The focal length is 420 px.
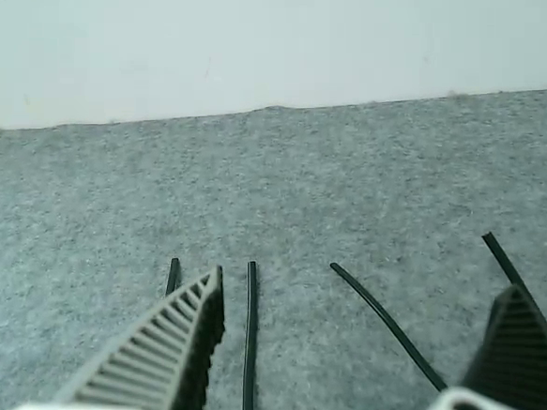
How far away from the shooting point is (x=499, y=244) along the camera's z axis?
27.2cm

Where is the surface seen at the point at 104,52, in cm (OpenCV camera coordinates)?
(-18.2, -16.5, 45.6)

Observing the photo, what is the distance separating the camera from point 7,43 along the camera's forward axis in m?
0.467

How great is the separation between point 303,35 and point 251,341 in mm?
298

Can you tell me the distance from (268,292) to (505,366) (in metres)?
0.196

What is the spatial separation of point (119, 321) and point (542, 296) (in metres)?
0.257

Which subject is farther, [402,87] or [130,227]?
[402,87]

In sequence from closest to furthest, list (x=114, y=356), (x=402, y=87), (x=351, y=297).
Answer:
(x=114, y=356)
(x=351, y=297)
(x=402, y=87)

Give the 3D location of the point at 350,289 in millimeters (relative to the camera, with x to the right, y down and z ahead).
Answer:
(48, 53, 265)

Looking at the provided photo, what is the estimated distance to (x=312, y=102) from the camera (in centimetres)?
45.7

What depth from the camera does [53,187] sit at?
0.424 metres

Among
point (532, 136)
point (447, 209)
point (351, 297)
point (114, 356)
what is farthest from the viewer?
point (532, 136)

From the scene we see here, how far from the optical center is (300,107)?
46.2 centimetres

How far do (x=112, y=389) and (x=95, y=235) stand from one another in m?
0.301

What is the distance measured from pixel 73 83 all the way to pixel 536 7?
0.475 meters

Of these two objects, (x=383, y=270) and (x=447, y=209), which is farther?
(x=447, y=209)

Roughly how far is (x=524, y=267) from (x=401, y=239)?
0.072 metres

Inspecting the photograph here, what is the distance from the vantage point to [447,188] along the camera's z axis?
322 mm

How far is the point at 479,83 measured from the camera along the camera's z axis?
1.367 ft

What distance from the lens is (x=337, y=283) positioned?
270 millimetres

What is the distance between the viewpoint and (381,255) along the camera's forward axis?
0.925ft

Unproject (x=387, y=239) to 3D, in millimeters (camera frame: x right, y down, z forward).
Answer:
(78, 24, 291)

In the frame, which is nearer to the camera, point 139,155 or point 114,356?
point 114,356
